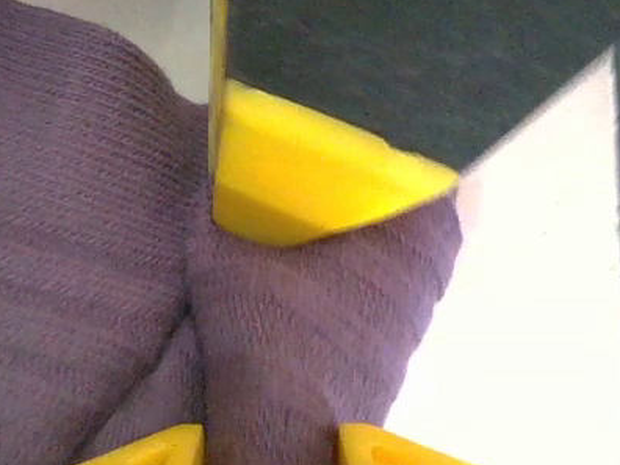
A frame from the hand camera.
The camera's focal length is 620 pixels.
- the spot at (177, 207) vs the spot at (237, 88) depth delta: 4 cm
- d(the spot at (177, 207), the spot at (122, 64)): 3 cm
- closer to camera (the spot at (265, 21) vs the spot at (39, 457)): the spot at (265, 21)
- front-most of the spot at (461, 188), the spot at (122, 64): the spot at (122, 64)
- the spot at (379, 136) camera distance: 8 cm
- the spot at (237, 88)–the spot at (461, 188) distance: 12 cm
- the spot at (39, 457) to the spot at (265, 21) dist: 8 cm
